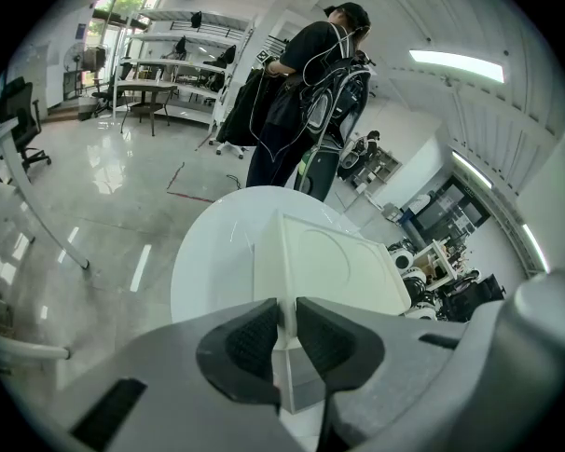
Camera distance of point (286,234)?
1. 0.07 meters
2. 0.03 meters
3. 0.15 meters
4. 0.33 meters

3

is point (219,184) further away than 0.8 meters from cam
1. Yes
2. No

1

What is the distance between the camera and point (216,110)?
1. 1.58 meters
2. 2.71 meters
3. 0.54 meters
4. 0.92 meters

1

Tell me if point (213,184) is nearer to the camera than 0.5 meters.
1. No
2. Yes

1

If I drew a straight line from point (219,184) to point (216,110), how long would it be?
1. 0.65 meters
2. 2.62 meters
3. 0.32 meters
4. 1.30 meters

4

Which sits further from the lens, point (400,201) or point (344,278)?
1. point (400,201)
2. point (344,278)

1

